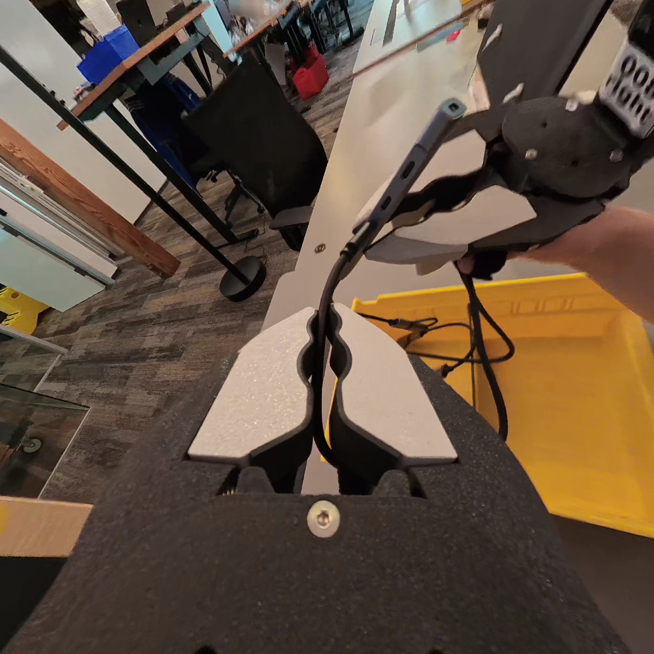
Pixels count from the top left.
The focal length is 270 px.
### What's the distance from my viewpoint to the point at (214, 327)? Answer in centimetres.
194.3

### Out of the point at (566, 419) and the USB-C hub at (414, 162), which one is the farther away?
point at (566, 419)

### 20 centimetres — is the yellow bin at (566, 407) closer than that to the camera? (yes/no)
no

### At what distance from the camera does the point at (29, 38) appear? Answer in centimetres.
339.1

